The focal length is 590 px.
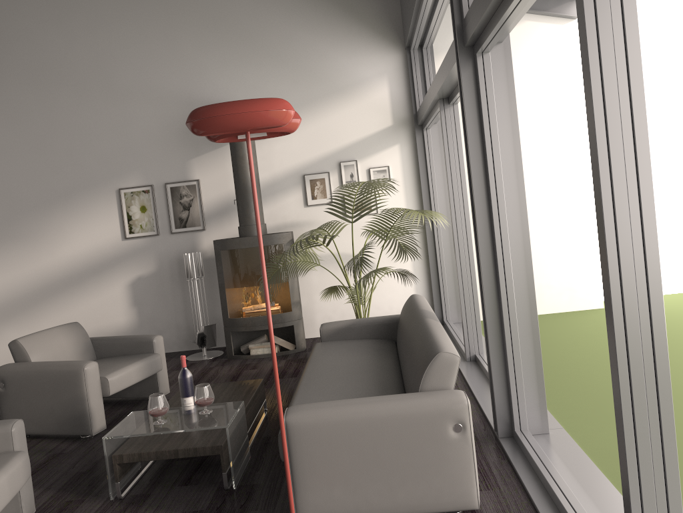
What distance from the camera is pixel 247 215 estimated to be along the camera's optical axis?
6011 millimetres

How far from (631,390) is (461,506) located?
1183mm

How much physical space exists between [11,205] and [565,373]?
241 inches

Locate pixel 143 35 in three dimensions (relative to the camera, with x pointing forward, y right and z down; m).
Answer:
(6.63, -2.23, -2.23)

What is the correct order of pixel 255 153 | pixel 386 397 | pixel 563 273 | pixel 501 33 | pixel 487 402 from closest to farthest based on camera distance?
pixel 386 397, pixel 501 33, pixel 487 402, pixel 255 153, pixel 563 273

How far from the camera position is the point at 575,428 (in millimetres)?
3420

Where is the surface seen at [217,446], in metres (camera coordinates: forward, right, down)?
(3.11, -0.65, 1.12)

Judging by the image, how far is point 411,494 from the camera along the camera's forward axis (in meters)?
2.59

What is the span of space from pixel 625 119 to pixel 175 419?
2.73m

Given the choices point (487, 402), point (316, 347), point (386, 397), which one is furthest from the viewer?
point (316, 347)

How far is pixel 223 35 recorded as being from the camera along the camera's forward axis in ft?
21.6

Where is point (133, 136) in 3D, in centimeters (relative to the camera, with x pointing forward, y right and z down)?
(670, -236, -110)

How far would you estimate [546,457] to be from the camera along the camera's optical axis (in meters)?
2.93

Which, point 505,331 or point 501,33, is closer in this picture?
point 501,33

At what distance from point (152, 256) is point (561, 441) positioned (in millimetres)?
4945

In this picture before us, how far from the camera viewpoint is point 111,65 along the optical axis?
6.67 metres

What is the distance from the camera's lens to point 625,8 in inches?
66.0

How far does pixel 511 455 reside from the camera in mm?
3125

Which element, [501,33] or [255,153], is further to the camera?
[255,153]

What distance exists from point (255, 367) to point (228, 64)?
11.0 ft

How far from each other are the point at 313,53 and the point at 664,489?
5685 millimetres

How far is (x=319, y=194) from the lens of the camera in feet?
21.7
